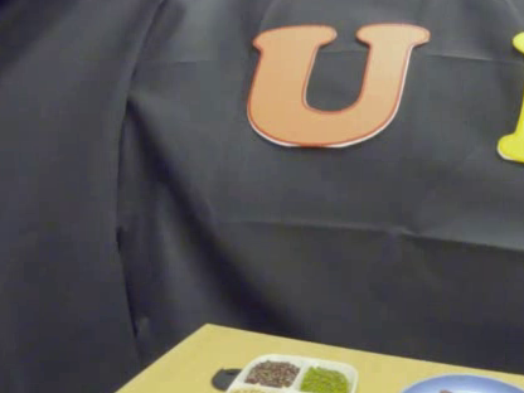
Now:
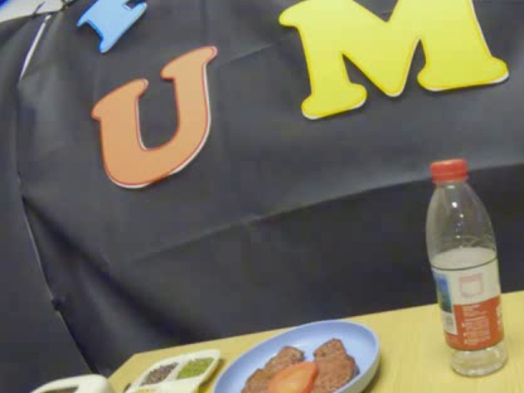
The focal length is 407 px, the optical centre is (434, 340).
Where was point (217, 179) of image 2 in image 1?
[377, 173]
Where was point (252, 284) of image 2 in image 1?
[372, 298]
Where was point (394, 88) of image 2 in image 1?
out of view
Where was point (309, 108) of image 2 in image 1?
[505, 146]
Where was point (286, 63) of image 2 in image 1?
[500, 87]
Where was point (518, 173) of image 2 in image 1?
out of view
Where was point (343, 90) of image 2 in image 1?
out of view
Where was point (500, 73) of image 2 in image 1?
out of view
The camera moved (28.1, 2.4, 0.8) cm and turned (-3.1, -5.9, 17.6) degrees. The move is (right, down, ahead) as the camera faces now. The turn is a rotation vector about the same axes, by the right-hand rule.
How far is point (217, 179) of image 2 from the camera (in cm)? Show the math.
Match in image 1: (377, 173)
Lens distortion: too large to triangulate
Depth ≈ 61.3 cm
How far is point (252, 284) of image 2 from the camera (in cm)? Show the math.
Match in image 1: (372, 298)
Lens distortion: too large to triangulate
Depth ≈ 70.9 cm
